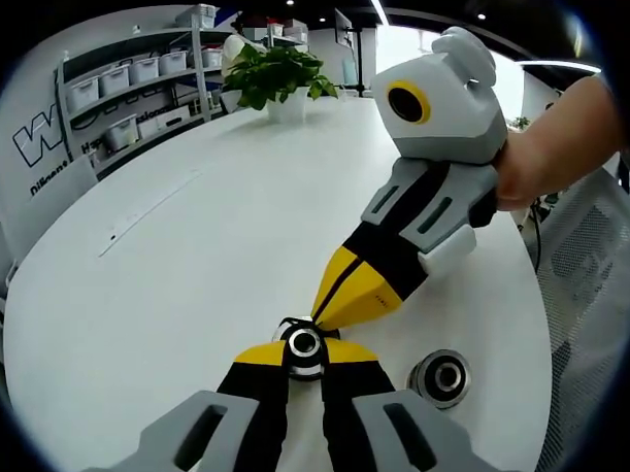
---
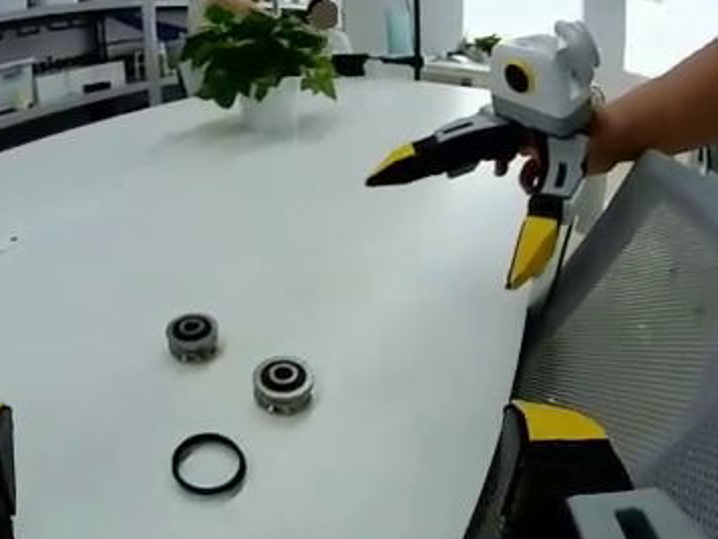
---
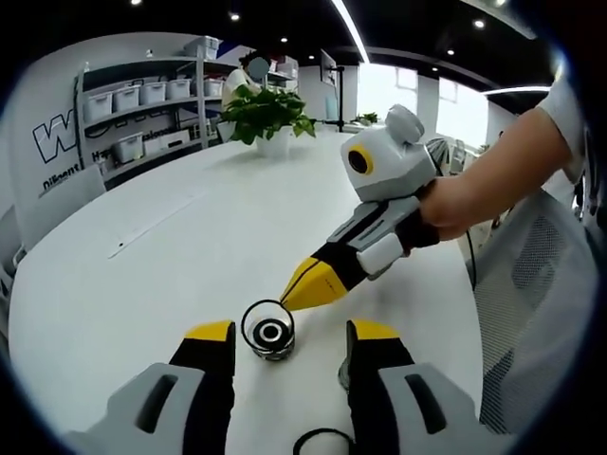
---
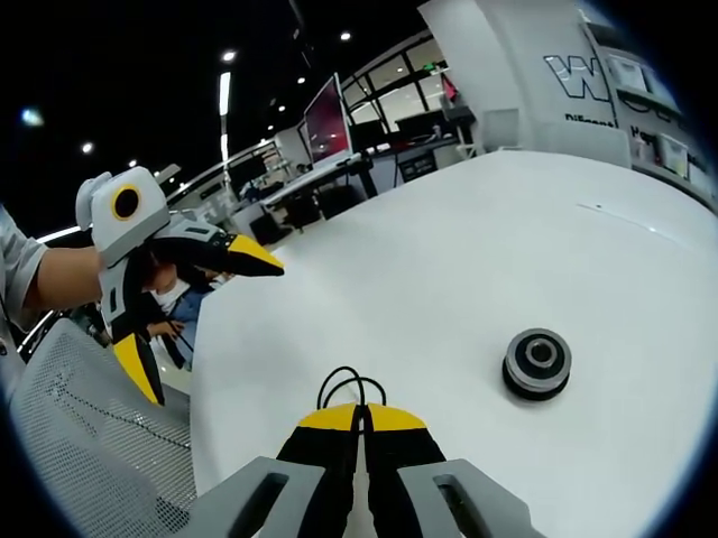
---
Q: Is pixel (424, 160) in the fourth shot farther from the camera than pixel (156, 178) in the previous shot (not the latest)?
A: yes
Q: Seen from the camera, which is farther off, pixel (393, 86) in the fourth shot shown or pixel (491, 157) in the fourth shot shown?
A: pixel (393, 86) in the fourth shot shown
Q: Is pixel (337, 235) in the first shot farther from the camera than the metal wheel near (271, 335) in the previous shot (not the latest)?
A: yes
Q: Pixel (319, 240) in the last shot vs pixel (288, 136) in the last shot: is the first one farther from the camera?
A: no
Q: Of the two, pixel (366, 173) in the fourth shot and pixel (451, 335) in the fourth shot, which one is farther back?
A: pixel (366, 173) in the fourth shot
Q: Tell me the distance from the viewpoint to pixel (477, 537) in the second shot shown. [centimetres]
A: 21.5 centimeters
